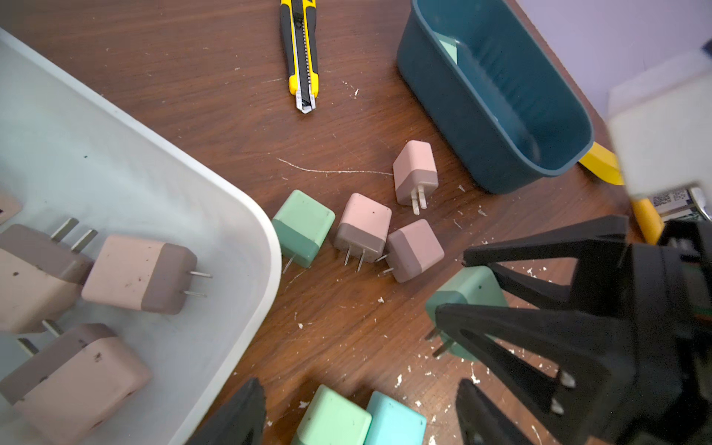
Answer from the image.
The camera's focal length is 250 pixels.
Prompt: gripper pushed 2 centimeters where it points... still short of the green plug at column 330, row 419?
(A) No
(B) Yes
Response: B

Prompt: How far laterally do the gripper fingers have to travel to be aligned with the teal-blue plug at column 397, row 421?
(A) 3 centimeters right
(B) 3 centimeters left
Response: A

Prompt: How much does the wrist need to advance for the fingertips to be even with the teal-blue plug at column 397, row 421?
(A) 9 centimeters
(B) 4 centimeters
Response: B

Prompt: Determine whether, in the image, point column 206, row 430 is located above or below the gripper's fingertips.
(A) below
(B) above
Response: A

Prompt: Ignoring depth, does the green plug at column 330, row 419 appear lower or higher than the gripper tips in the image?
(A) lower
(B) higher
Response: A

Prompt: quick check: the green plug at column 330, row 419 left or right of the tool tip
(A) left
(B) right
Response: A

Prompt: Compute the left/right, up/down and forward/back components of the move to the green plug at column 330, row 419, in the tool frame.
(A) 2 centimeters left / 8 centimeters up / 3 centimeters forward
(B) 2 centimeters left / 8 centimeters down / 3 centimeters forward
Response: B

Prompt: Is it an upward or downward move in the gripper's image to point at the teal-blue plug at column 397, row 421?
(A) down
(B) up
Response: A

